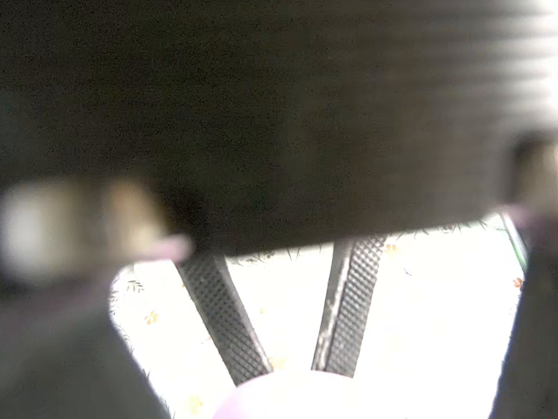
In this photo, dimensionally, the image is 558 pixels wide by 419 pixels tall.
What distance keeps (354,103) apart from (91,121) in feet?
0.060

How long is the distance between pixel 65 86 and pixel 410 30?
0.022 metres

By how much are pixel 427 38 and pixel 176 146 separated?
19mm

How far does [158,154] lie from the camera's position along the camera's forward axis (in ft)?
0.093

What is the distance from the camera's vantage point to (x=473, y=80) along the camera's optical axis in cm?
2.6

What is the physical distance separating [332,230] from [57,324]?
2.4cm

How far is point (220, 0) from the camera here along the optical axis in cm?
2.2

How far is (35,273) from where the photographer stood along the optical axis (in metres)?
0.030

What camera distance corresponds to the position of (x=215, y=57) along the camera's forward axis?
0.024m

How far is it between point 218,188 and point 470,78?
20 mm

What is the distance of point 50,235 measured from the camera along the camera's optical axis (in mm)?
29

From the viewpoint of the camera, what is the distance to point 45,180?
0.029 m

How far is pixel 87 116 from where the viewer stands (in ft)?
0.088

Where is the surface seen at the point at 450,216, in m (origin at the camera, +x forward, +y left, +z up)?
(0.031, -0.015, -0.001)

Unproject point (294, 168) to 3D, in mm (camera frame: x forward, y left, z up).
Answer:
(28, -1, 3)

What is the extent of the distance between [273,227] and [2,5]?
2.1 cm

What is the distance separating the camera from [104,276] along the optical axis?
0.032 meters

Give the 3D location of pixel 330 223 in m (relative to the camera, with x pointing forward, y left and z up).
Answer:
(0.030, -0.004, -0.001)
